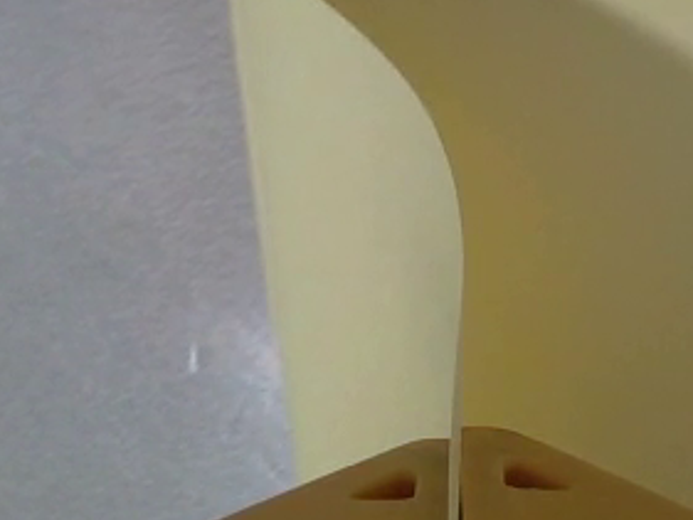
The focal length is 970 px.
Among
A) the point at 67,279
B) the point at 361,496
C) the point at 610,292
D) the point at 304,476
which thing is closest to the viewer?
the point at 361,496

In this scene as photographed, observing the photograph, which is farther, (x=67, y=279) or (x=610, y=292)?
(x=67, y=279)

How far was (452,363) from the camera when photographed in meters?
0.109

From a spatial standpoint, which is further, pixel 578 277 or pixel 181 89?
pixel 181 89

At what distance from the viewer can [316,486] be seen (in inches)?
3.30

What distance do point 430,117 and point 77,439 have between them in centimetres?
7.8

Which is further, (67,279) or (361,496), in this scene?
(67,279)

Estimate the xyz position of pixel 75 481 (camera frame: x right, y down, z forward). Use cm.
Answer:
(-4.0, 3.2, 15.5)

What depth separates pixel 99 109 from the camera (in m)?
0.152

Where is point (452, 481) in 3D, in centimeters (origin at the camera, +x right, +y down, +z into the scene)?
(0.9, 1.8, 8.3)

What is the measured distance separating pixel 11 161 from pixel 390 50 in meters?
0.077

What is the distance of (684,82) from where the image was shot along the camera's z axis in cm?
9.7

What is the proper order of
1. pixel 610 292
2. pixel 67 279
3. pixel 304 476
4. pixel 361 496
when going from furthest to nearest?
pixel 67 279 > pixel 304 476 > pixel 610 292 > pixel 361 496

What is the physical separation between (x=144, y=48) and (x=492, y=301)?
0.070m

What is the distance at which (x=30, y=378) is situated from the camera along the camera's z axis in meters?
0.160

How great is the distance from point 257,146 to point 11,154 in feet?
0.163

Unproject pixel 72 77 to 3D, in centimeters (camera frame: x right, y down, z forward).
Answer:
(-4.2, -2.9, 15.5)

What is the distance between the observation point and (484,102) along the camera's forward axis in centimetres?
10.8

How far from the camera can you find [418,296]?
112mm

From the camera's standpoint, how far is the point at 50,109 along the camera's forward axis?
157 mm

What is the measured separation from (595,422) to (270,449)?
48 mm

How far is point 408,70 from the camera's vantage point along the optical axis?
0.112 meters
